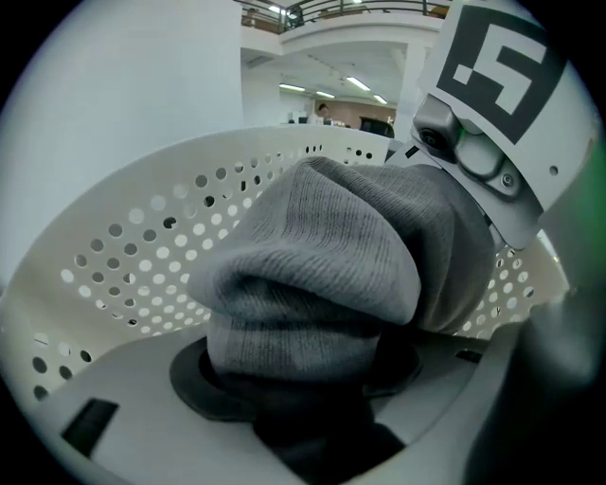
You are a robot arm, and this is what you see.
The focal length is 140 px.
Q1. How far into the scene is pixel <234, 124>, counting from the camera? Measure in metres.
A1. 0.887 m

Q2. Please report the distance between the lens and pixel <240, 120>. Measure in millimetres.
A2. 903 mm

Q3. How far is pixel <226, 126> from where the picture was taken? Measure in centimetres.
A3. 85.1 cm

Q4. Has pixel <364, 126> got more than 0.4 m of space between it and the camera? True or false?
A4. True

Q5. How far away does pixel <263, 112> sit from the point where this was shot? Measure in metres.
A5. 3.273 m

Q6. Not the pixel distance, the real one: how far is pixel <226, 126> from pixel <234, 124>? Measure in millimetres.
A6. 70 mm

